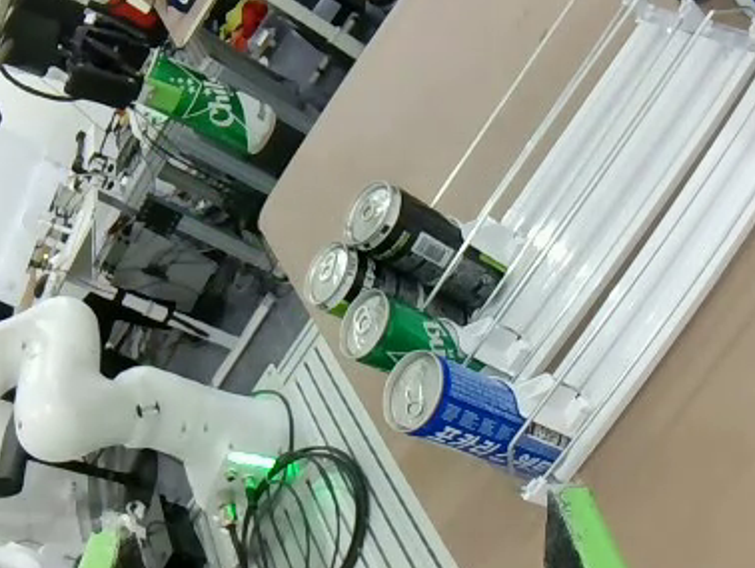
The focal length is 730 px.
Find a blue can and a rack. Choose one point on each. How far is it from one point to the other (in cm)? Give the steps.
Blue can: at (442, 403), depth ≈ 41.9 cm
Rack: at (620, 227), depth ≈ 53.2 cm
Difference across the image ≈ 18.8 cm
Depth difference = 53.2 - 41.9 = 11.3 cm
Straight-line distance = √(difference across the image² + depth difference²) = √(18.8² + 11.3²) = 21.9 cm
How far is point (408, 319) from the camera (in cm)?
49.4
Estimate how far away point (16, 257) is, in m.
2.491
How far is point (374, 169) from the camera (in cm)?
86.0
